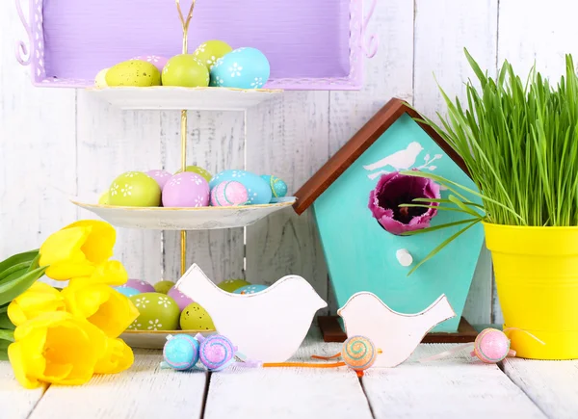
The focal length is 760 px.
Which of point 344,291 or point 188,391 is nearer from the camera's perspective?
point 188,391

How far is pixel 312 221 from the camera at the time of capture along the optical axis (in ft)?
4.47

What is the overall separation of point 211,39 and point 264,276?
1.41 feet

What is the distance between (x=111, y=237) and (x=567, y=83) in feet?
2.11

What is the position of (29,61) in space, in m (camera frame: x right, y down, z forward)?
(-0.44, -0.25, 1.29)

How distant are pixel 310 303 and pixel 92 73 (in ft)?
1.97

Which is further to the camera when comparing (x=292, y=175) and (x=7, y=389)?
(x=292, y=175)

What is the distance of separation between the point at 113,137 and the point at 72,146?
0.07m

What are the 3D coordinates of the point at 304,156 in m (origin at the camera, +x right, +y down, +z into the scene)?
(0.03, -0.09, 1.35)

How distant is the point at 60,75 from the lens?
1316mm

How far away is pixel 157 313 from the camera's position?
1104 millimetres

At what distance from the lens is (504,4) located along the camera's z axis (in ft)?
4.37

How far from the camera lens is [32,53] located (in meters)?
1.28

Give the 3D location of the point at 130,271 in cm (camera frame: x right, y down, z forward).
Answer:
(-29, 11, 137)

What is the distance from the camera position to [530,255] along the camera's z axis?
1022 mm

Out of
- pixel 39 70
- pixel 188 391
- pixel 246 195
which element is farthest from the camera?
pixel 39 70

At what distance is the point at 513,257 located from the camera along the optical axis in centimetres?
104

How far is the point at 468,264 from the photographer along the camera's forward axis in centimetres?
120

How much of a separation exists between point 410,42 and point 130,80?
0.53m

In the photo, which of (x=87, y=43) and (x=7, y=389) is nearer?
(x=7, y=389)

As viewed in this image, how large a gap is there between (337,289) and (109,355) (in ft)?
1.27

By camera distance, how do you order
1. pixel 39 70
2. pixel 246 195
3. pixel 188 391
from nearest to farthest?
pixel 188 391 < pixel 246 195 < pixel 39 70

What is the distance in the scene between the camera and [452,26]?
4.37 ft
